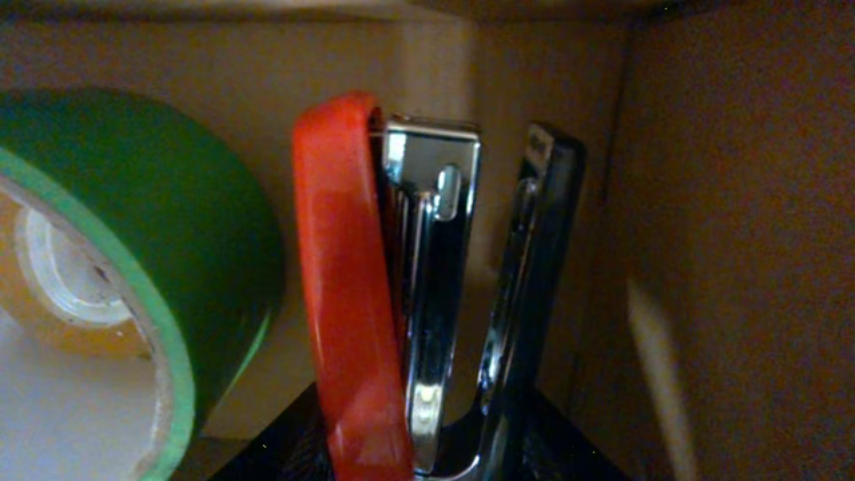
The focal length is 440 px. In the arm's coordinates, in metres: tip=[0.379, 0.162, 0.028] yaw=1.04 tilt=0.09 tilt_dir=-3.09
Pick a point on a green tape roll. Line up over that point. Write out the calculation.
Green tape roll: at (116, 166)
Where the gripper would land: (422, 398)
Offset right in the picture ~ -0.056 m
Offset up in the picture ~ 0.050 m
Picture right, in the arm's axes = (cos(yaw), sin(yaw)) = (cos(1.04), sin(1.04)) = (0.506, 0.862)
Picture up, in the arm's axes = (-sin(yaw), cos(yaw)) = (-0.862, 0.506)
Move = offset right * picture right + offset up * picture up = -0.056 * (0.506, 0.862) + 0.050 * (-0.862, 0.506) = (-0.071, -0.023) m
Goal = tip + move = (0.379, 0.162) + (-0.071, -0.023) = (0.308, 0.139) m
Length of the move = sqrt((-0.071)**2 + (-0.023)**2) = 0.075 m
Lined up to begin with (within 0.02 m)? 0.075 >= 0.02, so no
